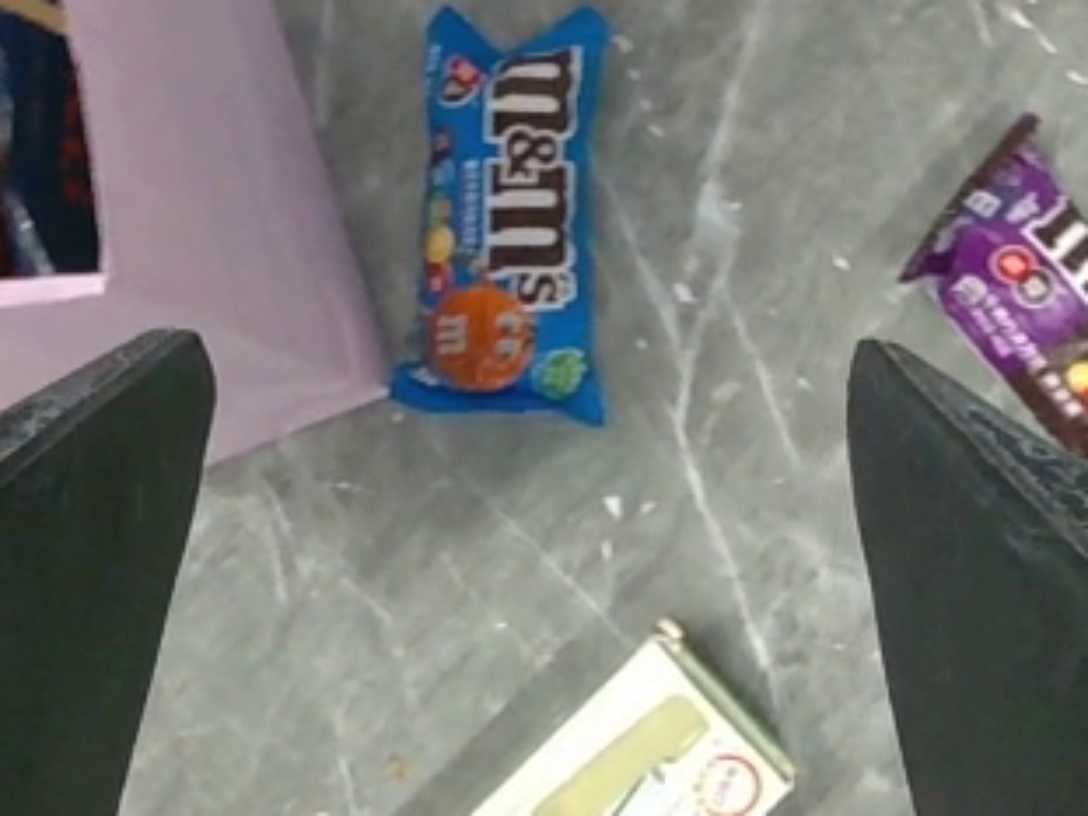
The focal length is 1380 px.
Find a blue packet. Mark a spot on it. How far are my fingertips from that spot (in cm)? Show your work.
Where the fingertips would meet: at (588, 382), depth: about 14.9 cm
Blue packet: at (505, 320), depth: about 40.3 cm
Forward = object depth - fingertip depth = 40.3 - 14.9 = 25.4 cm
Right of the fingertips: about -2.2 cm
Down from the fingertips: about 1.4 cm
Straight-line distance = sqrt(forward^2 + right^2 + down^2) = sqrt(25.4^2 + (-2.2)^2 + 1.4^2) = 25.5 cm
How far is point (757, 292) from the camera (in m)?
0.419
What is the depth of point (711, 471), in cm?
41.1
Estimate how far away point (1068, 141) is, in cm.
41.7
